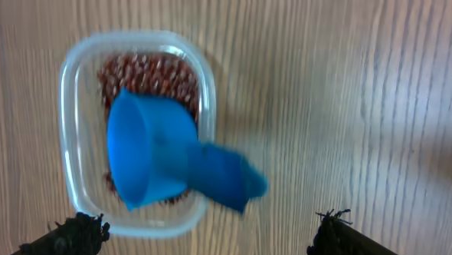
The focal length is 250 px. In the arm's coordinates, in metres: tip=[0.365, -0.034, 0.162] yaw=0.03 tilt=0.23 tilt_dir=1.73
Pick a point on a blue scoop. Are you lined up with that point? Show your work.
Blue scoop: at (162, 163)
Where the gripper would land: (211, 206)
Offset right in the image ≈ -0.033 m
Offset up in the image ≈ 0.003 m
Image right, in the arm's axes = (cos(yaw), sin(yaw)) = (cos(0.03), sin(0.03)) = (1.000, 0.030)
Image up, in the arm's axes = (-sin(yaw), cos(yaw)) = (-0.030, 1.000)
Move = offset right × image right + offset up × image up = -0.033 × (1.000, 0.030) + 0.003 × (-0.030, 1.000) = (-0.033, 0.002) m
New position = tip + move = (0.365, -0.034) + (-0.033, 0.002) = (0.332, -0.032) m
Distance to move = √((-0.033)² + 0.002²) = 0.033 m
Lined up (within 0.02 m)? 0.033 ≥ 0.02, so no
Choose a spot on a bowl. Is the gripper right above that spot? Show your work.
Bowl: at (157, 221)
Where the gripper would land: (211, 206)
Offset right in the image ≈ -0.049 m
Offset up in the image ≈ -0.061 m
Image right, in the arm's axes = (cos(yaw), sin(yaw)) = (cos(0.03), sin(0.03)) = (1.000, 0.030)
Image up, in the arm's axes = (-sin(yaw), cos(yaw)) = (-0.030, 1.000)
Move = offset right × image right + offset up × image up = -0.049 × (1.000, 0.030) + (-0.061) × (-0.030, 1.000) = (-0.047, -0.062) m
New position = tip + move = (0.365, -0.034) + (-0.047, -0.062) = (0.318, -0.096) m
Distance to move = √((-0.047)² + (-0.062)²) = 0.078 m
Lined up (within 0.02 m)? 0.078 ≥ 0.02, so no
